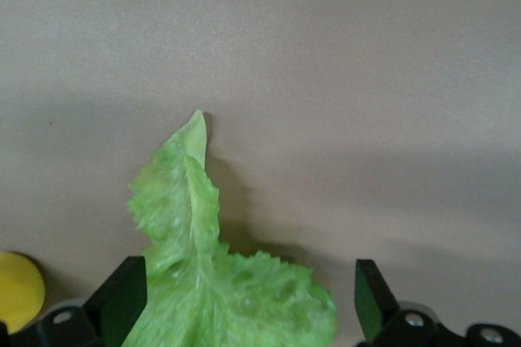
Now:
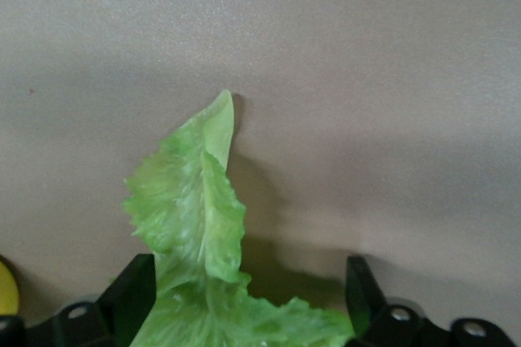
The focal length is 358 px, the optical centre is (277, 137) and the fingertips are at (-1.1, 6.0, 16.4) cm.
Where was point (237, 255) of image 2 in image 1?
[216, 225]
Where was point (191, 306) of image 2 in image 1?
[187, 278]
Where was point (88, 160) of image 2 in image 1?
[98, 173]
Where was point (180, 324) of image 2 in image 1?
[180, 293]
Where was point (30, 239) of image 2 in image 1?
[53, 240]
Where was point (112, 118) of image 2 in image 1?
[115, 139]
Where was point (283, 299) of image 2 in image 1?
[251, 251]
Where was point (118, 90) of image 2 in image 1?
[118, 118]
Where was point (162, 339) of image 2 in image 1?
[167, 306]
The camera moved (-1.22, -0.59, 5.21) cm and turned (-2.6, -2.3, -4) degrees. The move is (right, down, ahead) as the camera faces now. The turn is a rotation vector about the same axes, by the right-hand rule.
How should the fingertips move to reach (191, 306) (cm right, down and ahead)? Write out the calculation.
Same point in image 1: (187, 278)
Lens distortion: small
With the camera's turn undone = (187, 278) rotated by (2.6, 2.3, 4) degrees = (195, 252)
Parallax in y = 252 − 306 = -54 px
Pixels from centre = 252 − 137 = 115 px
Depth = (focal length × move down − pixels from centre × move ahead) / parallax = (358 × (-0.59) − 115 × 5.21) / (-54) = (-211.22 − 599.15) / (-54) = -810.37 / (-54) = 15.0 cm
Right of the camera = (x − centre x) × depth / focal length = (191 − 277) × 15.0 / 358 = -3.6 cm
Down from the camera = (y − centre y) × depth / focal length = (306 − 137) × 15.0 / 358 = 7.1 cm
Offset = (right, down, depth) − fingertips = (-3.6, 7.1, 15.0) − (-1.1, 6.0, 16.4) = (-2.5, 1.1, -1.4) cm
Is that point where the fingertips would close? maybe
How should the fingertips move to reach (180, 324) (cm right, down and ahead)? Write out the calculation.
Same point in image 1: (180, 293)
Lens distortion: small
With the camera's turn undone = (180, 293) rotated by (2.6, 2.3, 4) degrees = (187, 266)
Parallax in y = 266 − 324 = -58 px
Pixels from centre = 266 − 137 = 129 px
Depth = (focal length × move down − pixels from centre × move ahead) / parallax = (358 × (-0.59) − 129 × 5.21) / (-58) = (-211.22 − 672.09) / (-58) = -883.31 / (-58) = 15.2 cm
Right of the camera = (x − centre x) × depth / focal length = (180 − 277) × 15.2 / 358 = -4.1 cm
Down from the camera = (y − centre y) × depth / focal length = (324 − 137) × 15.2 / 358 = 7.9 cm
Offset = (right, down, depth) − fingertips = (-4.1, 7.9, 15.2) − (-1.1, 6.0, 16.4) = (-3.0, 1.9, -1.2) cm
Is that point where the fingertips would close? no
